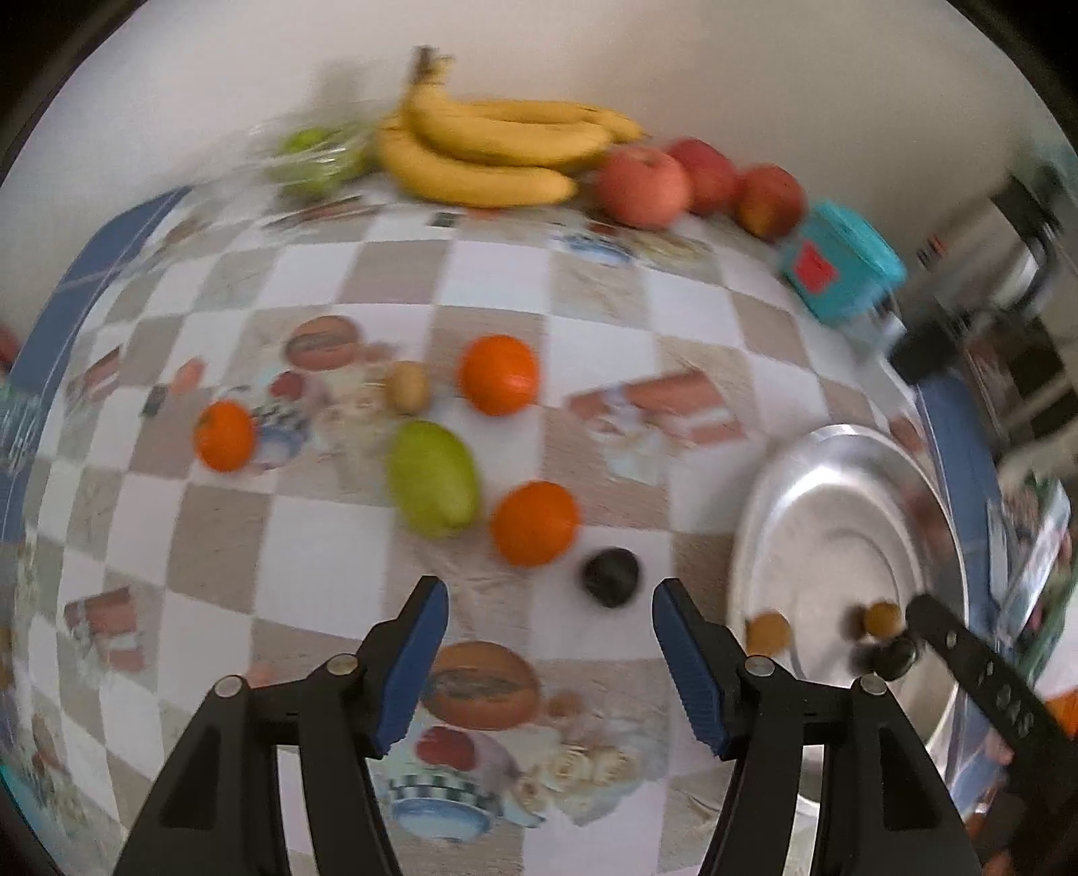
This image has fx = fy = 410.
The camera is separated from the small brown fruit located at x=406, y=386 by 18.3 centimeters.
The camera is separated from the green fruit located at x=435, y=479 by 15.4 centimeters.
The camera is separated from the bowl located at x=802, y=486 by 20.9 centimeters.
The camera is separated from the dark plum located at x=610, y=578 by 16.5 centimeters.
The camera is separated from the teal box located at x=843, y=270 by 23.1 centimeters.
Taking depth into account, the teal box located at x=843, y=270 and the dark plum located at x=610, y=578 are 29.6 centimeters apart.
